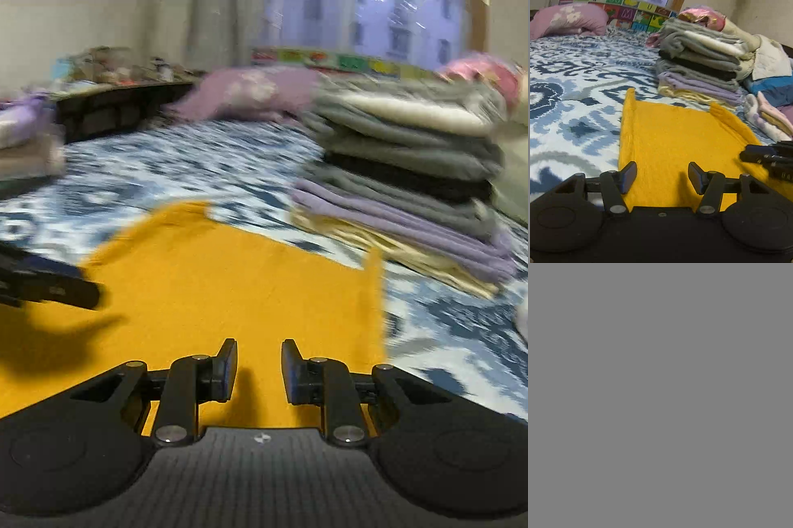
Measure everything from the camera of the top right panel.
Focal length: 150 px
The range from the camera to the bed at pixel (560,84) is 26.2 cm.
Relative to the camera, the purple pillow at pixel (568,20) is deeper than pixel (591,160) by 48.9 cm.
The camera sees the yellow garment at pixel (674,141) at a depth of 21.9 cm.
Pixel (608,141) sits 19.4 cm from the camera.
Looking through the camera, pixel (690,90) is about 37.3 cm away.
